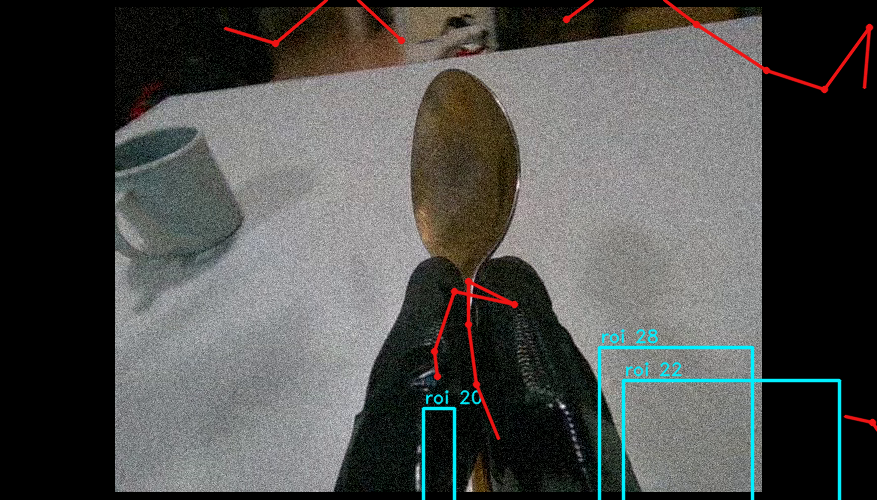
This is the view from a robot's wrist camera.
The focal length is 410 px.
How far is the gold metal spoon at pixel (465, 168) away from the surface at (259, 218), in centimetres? about 28.0 centimetres
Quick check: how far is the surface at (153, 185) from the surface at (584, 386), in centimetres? about 31.7 centimetres
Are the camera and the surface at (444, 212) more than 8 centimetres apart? yes
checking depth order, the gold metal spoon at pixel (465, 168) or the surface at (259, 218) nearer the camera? the gold metal spoon at pixel (465, 168)
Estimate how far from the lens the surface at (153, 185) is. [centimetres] about 28.4 centimetres
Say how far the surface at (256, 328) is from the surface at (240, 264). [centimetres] about 7.1 centimetres
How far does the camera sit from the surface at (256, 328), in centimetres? about 25.5 centimetres
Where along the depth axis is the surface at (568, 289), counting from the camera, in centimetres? about 24.0 centimetres
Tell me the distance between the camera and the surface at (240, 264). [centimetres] about 30.5 centimetres
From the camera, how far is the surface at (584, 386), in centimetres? about 6.1 centimetres
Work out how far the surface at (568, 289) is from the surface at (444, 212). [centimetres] about 14.3 centimetres
